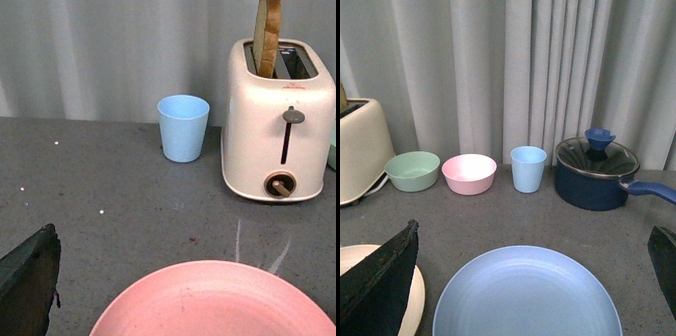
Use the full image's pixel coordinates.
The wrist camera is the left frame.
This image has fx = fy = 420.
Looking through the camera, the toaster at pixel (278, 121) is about 48.4 cm away.
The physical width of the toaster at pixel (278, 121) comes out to 13.1 cm.
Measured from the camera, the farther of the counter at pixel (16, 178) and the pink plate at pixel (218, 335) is the counter.
